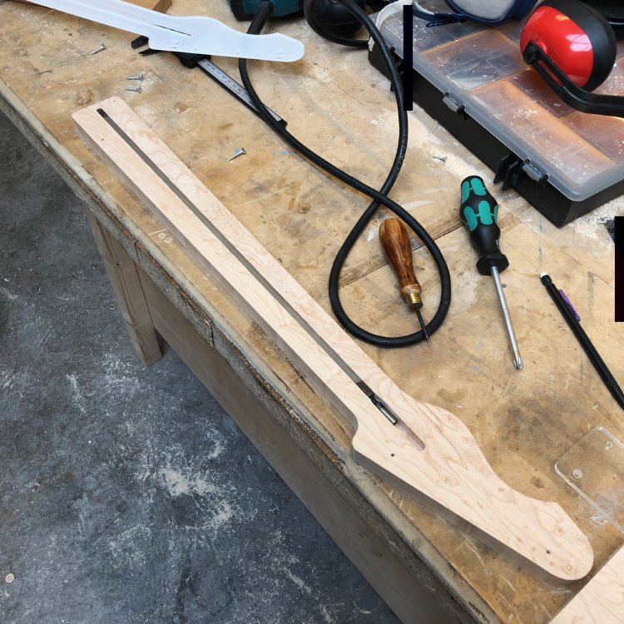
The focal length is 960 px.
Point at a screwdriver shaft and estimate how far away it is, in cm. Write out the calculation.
Location: (507, 319)
Opposite edges: (493, 266), (519, 369)
Apparent size = √((519 − 493)² + (369 − 266)²) = 106 px
Physical size ≈ 9.9 cm
Depth = focal length × physical size / apparent size = 960 × 9.9 / 106 = 89.7 cm
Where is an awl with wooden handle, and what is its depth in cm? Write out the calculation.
Location: (403, 264)
Opposite edges: (388, 219), (428, 340)
Apparent size = √((428 − 388)² + (340 − 219)²) = 127 px
Physical size ≈ 12.4 cm
Depth = focal length × physical size / apparent size = 960 × 12.4 / 127 = 93.7 cm
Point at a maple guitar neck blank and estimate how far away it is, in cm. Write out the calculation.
Location: (277, 309)
Opposite edges: (81, 110), (572, 580)
Apparent size = √((572 − 81)² + (580 − 110)²) = 680 px
Physical size ≈ 59.8 cm
Depth = focal length × physical size / apparent size = 960 × 59.8 / 680 = 84.4 cm
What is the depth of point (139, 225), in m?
0.981
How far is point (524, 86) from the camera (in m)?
1.037
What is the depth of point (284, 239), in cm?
97.6
